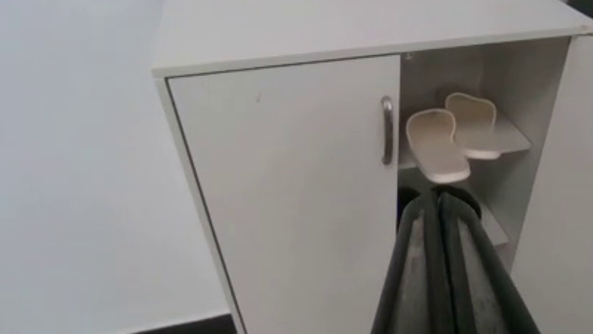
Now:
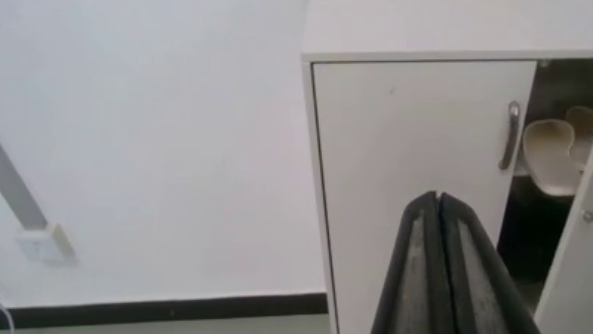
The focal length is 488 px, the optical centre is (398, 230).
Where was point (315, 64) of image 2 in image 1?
[170, 79]
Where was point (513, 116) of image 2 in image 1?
[387, 111]
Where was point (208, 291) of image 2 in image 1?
[108, 331]
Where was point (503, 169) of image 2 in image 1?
[387, 164]
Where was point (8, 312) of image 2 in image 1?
out of view
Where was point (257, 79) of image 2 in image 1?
[123, 98]
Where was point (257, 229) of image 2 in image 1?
[152, 257]
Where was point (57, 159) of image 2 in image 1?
out of view
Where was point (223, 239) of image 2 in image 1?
[115, 273]
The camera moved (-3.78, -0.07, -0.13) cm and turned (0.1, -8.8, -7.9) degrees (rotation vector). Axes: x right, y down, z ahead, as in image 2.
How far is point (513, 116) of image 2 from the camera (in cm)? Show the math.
Same point in image 1: (387, 111)
Lens distortion: small
With the camera's turn undone = (387, 111) rotated by (-0.1, 8.8, 7.9) degrees = (479, 115)
Shift in x = 479 - 513 = -34 px
Pixels from centre = 479 - 398 = 81 px
Depth = (focal length * move right - pixels from centre * move ahead) / shift = (488 * (-3.78) - 81 * (-0.13)) / (-34) = (-1844.64 - (-10.53)) / (-34) = -1834.11 / (-34) = 53.9 cm
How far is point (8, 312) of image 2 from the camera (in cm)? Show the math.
Same point in image 1: out of view, so can't triangulate
Estimated depth ~ 105.3 cm
